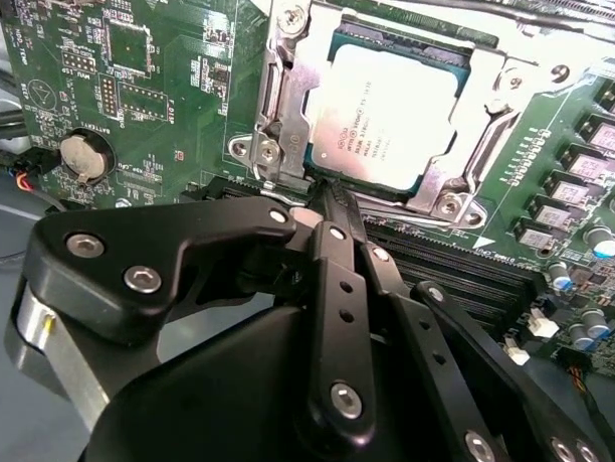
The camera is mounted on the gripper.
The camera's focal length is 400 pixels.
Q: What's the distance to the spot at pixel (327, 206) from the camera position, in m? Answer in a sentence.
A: The distance between the lens and the spot at pixel (327, 206) is 0.135 m.
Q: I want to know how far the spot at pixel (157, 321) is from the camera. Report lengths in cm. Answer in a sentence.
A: The spot at pixel (157, 321) appears at a camera distance of 7.1 cm.
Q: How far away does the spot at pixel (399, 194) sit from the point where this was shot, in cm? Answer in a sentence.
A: Along the camera's viewing axis, the spot at pixel (399, 194) is 14.8 cm out.
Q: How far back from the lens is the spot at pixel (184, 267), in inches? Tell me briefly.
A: The spot at pixel (184, 267) sits 3.5 in from the camera.
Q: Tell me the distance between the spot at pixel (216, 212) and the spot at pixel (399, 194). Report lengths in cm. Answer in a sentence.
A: The estimated distance from the spot at pixel (399, 194) to the spot at pixel (216, 212) is 7.5 cm.
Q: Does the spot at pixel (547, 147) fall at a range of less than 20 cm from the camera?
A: Yes
